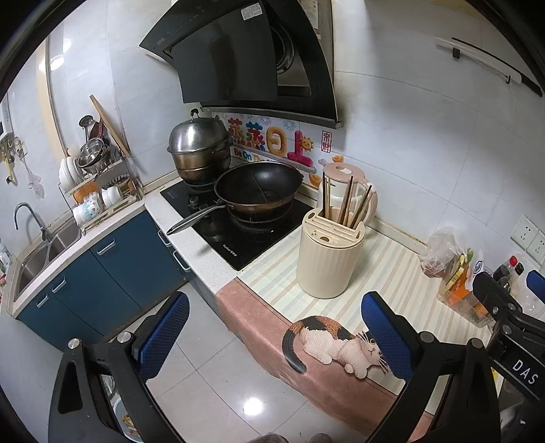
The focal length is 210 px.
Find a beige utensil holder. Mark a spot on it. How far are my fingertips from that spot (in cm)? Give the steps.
Where the fingertips would meet: at (273, 286), depth ~ 13.1 cm
Beige utensil holder: at (330, 248), depth ~ 41.0 cm
Forward = object depth - fingertip depth = 41.0 - 13.1 = 27.9 cm
Right of the fingertips ~ 11.3 cm
Down from the fingertips ~ -0.2 cm
Total distance = sqrt(forward**2 + right**2 + down**2) = sqrt(27.9**2 + 11.3**2 + (-0.2)**2) = 30.1 cm
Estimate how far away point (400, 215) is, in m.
0.633
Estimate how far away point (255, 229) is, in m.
0.729
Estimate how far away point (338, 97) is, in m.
0.556
